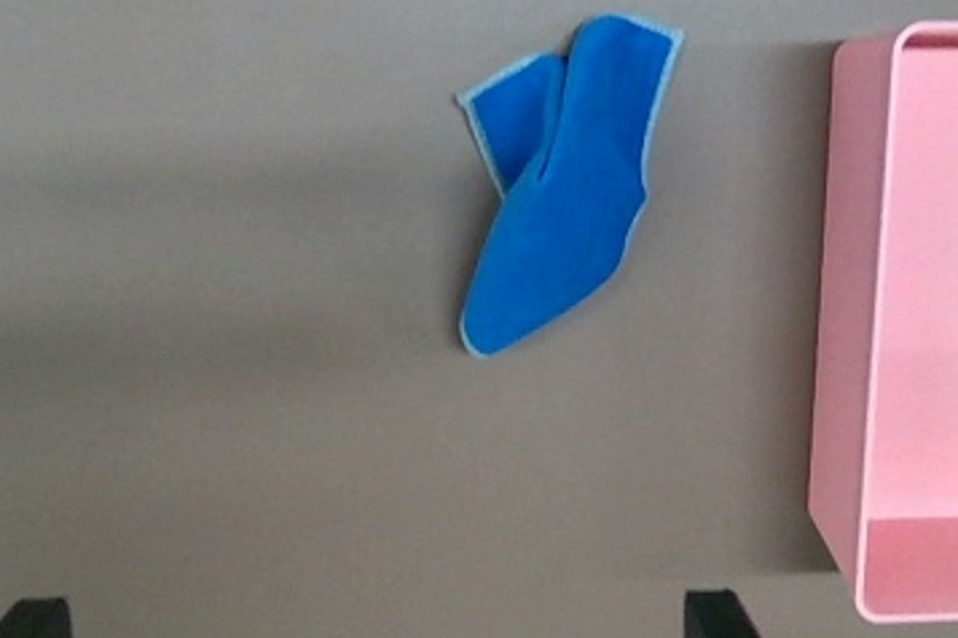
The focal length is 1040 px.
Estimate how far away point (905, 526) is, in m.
0.652
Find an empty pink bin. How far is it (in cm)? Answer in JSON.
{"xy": [835, 312], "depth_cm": 59.9}
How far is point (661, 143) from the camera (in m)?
0.614
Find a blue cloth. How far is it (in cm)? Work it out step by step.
Pixel: (567, 188)
Edge pixels: (511, 346), (580, 26)
Size in pixels = sqrt((580 - 511)^2 + (346 - 26)^2) = 327 px
True size: about 19.2 cm
Distance from the camera = focal length * true size / size in pixels = 1040 * 19.2 / 327 = 61.1 cm
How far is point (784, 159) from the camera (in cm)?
61.6
